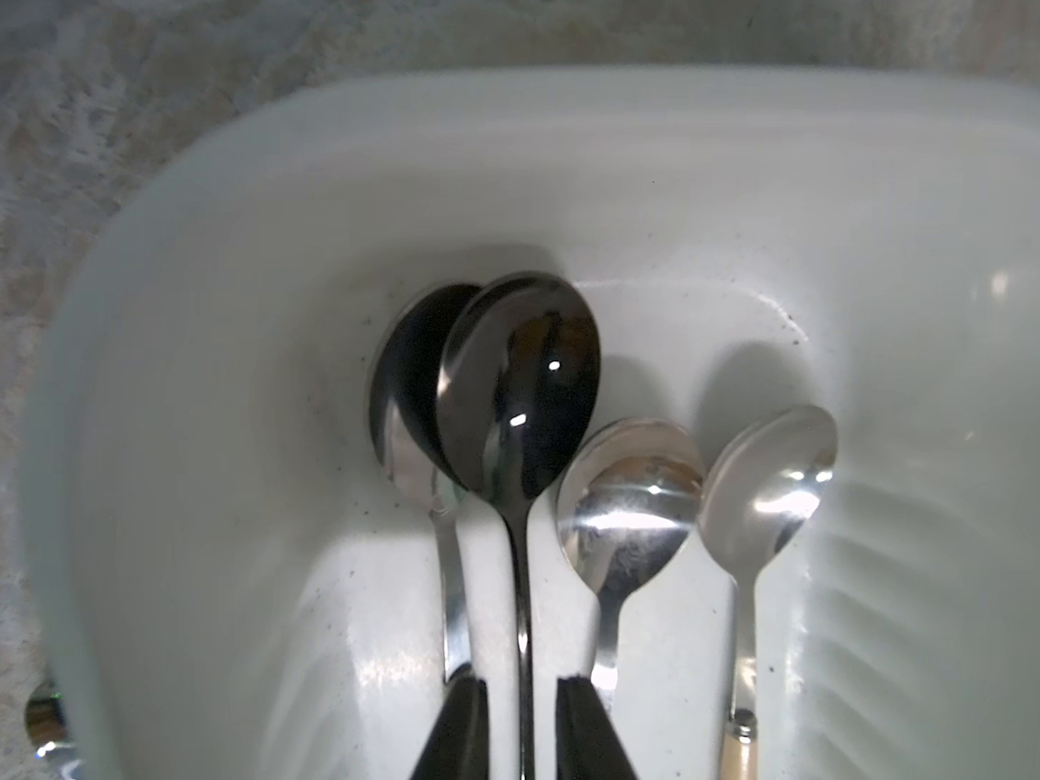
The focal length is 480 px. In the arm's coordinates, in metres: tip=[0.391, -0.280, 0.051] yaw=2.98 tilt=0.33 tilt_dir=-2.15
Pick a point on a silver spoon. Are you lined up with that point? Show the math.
Silver spoon: at (770, 477)
Going straight down, the gripper lands at: (504, 600)
Offset right in the picture: about 0.062 m
Offset up in the picture: about 0.035 m
Picture right, in the arm's axes = (cos(yaw), sin(yaw)) = (cos(2.98), sin(2.98)) = (-0.987, 0.161)
Picture up, in the arm's axes = (-sin(yaw), cos(yaw)) = (-0.161, -0.987)
Move = offset right * picture right + offset up * picture up = 0.062 * (-0.987, 0.161) + 0.035 * (-0.161, -0.987) = (-0.067, -0.025) m
Goal = tip + move = (0.391, -0.280) + (-0.067, -0.025) = (0.324, -0.305) m
Distance to move = sqrt((-0.067)^2 + (-0.025)^2) = 0.072 m
Lined up (within 0.02 m)? 0.072 >= 0.02, so no
